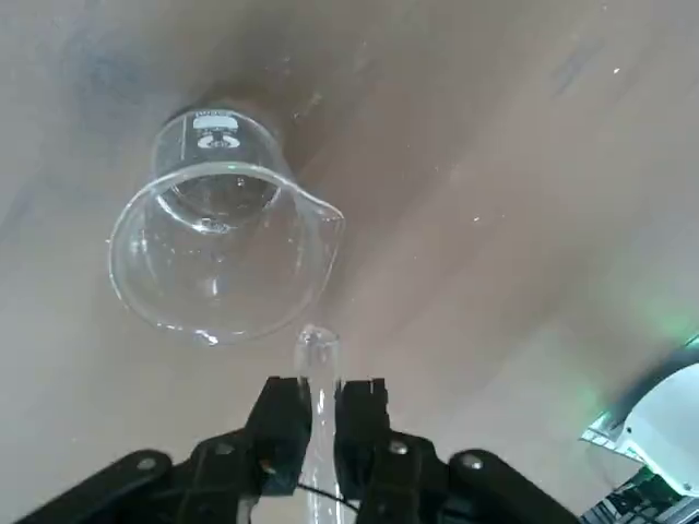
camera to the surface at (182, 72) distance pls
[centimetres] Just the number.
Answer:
19.9
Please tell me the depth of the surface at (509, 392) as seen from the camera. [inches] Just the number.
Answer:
17.4
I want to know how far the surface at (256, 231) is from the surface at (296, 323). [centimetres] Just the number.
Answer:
8.1
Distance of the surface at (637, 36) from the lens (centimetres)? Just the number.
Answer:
25.8
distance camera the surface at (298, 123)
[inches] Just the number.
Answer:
9.0
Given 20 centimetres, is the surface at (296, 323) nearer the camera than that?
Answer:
Nope.
